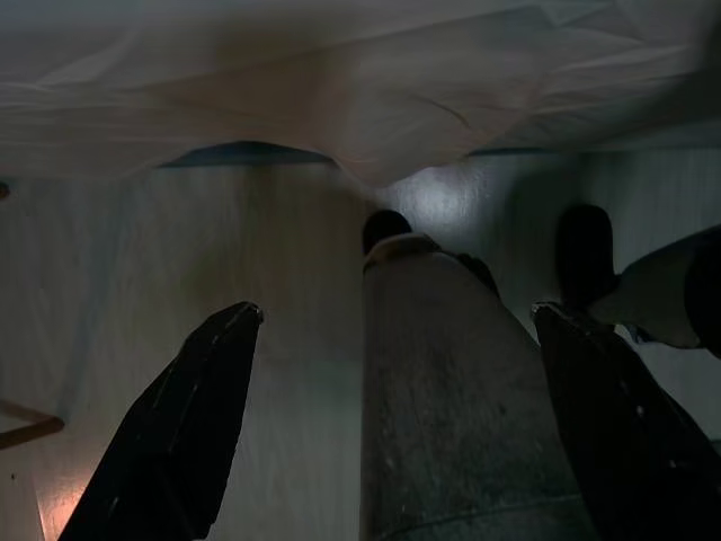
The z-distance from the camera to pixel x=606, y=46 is 17 cm.
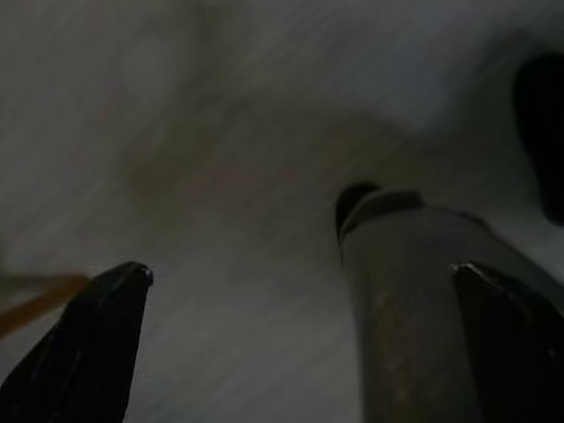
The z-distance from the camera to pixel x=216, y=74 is 57 cm.
